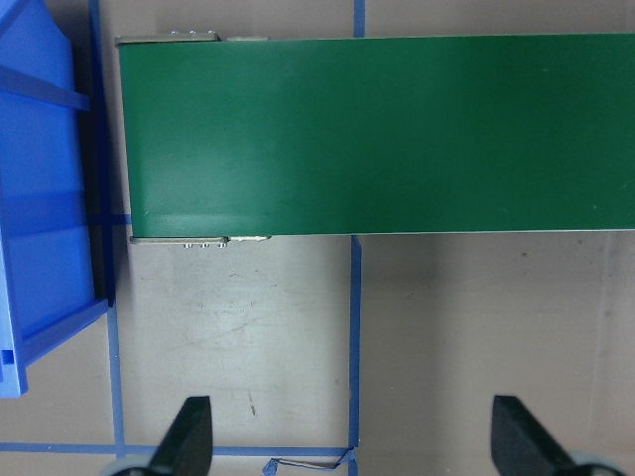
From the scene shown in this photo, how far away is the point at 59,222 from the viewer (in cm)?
39.2

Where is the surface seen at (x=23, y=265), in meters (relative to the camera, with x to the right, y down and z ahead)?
(-0.221, 0.019, 0.342)

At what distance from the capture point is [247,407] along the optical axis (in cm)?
46.8

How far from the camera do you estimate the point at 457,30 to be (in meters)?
0.413

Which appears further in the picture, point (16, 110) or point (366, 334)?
point (366, 334)

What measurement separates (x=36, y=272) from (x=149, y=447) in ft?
0.750

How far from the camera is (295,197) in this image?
1.210 ft

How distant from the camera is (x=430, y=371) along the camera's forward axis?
1.507 ft

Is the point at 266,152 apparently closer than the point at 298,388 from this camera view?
Yes

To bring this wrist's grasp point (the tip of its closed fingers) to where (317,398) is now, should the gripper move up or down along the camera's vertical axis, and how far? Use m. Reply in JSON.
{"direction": "down", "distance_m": 0.103}

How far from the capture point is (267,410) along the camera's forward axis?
468mm

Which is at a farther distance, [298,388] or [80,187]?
[298,388]

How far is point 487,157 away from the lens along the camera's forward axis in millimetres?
363

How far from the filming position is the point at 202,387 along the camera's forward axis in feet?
1.529

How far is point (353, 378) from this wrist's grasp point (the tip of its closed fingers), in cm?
31.3

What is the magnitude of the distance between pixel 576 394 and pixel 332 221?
31.3 centimetres

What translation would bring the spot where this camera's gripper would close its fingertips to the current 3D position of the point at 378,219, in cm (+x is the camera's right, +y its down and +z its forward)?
(3.4, -7.4, 20.9)

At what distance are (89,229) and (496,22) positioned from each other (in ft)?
1.393

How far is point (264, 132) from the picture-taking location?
0.363 metres

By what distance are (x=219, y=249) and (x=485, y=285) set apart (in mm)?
260

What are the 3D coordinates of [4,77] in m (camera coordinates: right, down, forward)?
(-0.215, -0.111, 0.312)

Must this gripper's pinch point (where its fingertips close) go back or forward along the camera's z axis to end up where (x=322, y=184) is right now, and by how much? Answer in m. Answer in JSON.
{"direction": "forward", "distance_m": 0.207}

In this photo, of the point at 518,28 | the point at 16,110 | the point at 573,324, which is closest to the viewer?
the point at 16,110

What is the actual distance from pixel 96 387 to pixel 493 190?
424 mm

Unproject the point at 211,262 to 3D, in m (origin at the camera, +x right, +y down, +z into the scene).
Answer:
(-0.105, 0.022, 0.448)

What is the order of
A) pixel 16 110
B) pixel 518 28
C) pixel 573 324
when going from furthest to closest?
pixel 573 324 > pixel 518 28 > pixel 16 110

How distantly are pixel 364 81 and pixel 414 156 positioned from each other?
0.069m
